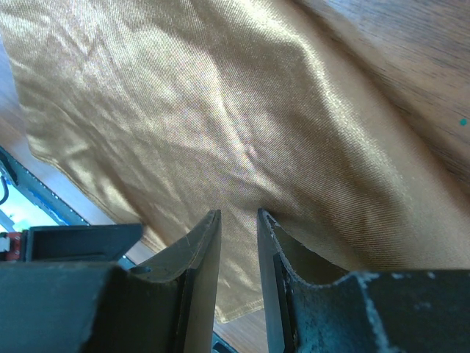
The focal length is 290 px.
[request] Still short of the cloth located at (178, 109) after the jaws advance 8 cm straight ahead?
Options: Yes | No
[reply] No
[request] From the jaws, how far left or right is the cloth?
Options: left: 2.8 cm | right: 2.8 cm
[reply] left: 2.8 cm
